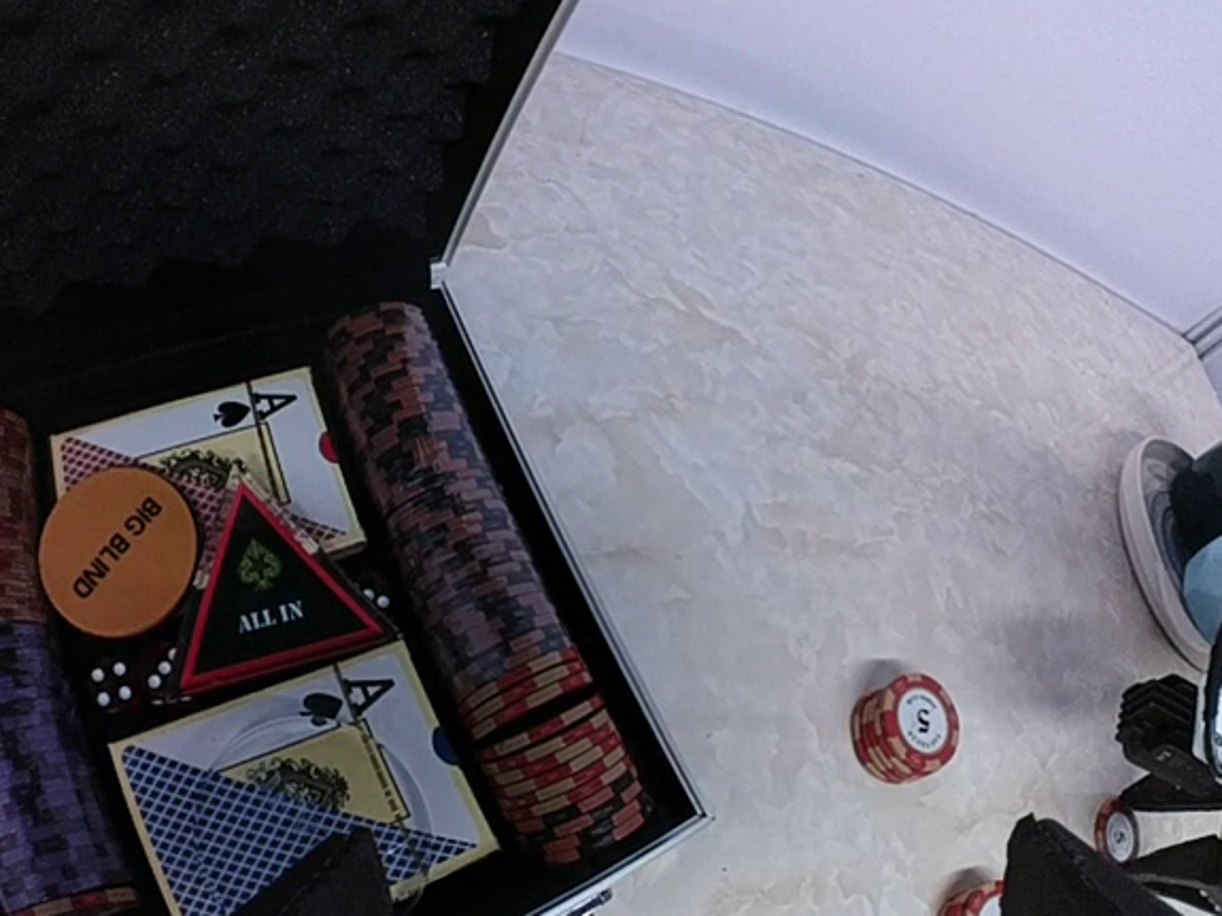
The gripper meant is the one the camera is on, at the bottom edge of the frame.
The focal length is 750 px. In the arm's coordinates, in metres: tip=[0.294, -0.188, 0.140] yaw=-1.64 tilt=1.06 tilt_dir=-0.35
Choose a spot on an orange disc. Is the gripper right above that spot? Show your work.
Orange disc: pixel (120, 536)
Going straight down, the gripper lands at: (516, 892)
Gap right in the image: about -0.123 m
Gap up in the image: about 0.076 m
Image right, in the arm's axes = (cos(yaw), sin(yaw)) = (cos(-1.64), sin(-1.64)) = (-0.069, -0.998)
Image up, in the arm's axes = (-sin(yaw), cos(yaw)) = (0.998, -0.069)
Move = gap right * image right + gap up * image up = -0.123 * (-0.069, -0.998) + 0.076 * (0.998, -0.069) = (0.084, 0.118) m
Target = tip + move = (0.294, -0.188) + (0.084, 0.118) = (0.378, -0.070) m
Distance to move = sqrt(0.084^2 + 0.118^2) = 0.145 m
Lined up (within 0.02 m)? 0.145 >= 0.02, so no
